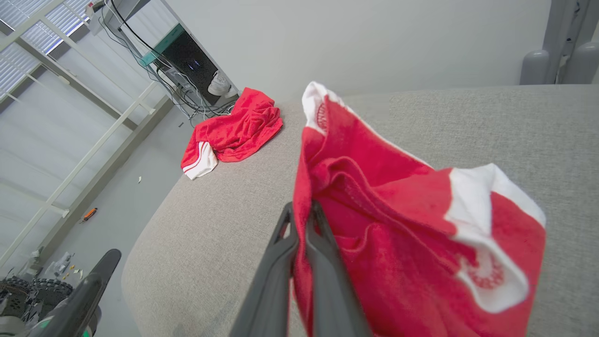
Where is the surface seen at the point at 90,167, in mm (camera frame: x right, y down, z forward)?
(-1951, -30, 2081)

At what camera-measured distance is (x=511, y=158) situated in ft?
0.682

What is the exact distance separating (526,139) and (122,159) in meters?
2.726

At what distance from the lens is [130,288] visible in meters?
0.383

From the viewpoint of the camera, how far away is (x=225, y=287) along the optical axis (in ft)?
0.881

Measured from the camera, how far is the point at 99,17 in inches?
44.54

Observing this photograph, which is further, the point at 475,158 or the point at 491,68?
the point at 491,68

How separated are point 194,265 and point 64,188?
257.6cm

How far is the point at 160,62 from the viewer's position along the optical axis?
4.561ft

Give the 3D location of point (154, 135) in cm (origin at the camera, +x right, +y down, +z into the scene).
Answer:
(-139.3, -33.7, 218.2)

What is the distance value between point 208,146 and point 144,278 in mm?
251

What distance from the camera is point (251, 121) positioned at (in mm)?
413

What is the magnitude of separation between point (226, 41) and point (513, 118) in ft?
2.725

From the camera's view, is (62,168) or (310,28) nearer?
(310,28)

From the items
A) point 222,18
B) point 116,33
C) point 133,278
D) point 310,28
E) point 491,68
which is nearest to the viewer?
point 133,278

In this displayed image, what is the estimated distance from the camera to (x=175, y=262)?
34.5cm

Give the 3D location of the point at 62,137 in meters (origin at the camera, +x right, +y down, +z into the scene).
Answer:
(-2.060, -0.286, 1.914)

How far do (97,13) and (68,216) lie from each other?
5.675 ft

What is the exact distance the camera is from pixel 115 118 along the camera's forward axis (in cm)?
214.8

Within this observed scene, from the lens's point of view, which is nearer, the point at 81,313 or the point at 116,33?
the point at 81,313

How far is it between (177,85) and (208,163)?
1.366m

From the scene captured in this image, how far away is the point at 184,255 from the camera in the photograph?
342 mm

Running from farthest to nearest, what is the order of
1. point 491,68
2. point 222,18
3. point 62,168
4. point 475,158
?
point 62,168 → point 222,18 → point 491,68 → point 475,158
